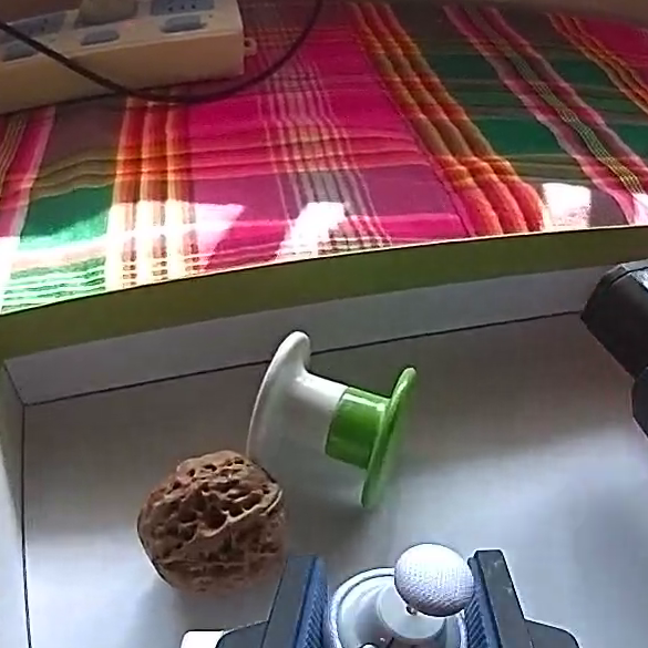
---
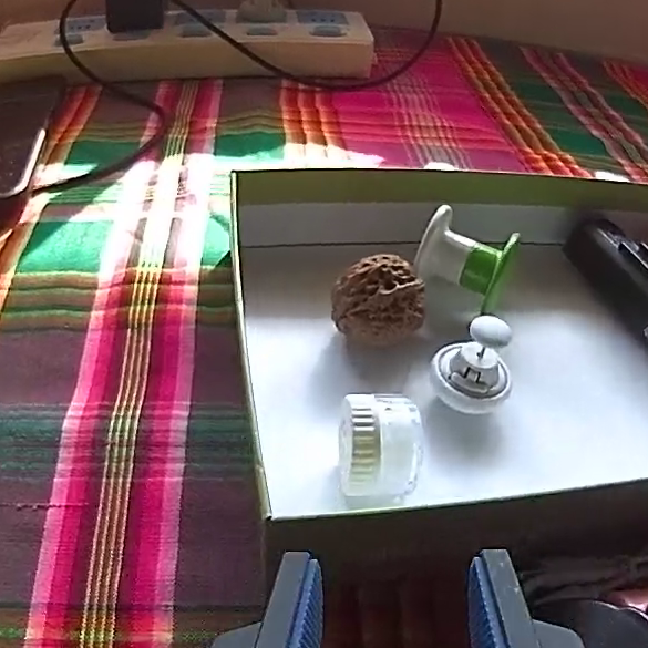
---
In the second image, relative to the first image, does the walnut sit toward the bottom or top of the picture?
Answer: top
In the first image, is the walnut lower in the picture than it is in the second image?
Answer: yes
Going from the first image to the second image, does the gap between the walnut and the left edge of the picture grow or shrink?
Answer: grow
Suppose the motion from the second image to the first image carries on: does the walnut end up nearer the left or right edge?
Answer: left
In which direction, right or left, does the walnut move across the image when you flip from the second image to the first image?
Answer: left
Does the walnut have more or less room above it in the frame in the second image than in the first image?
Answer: less
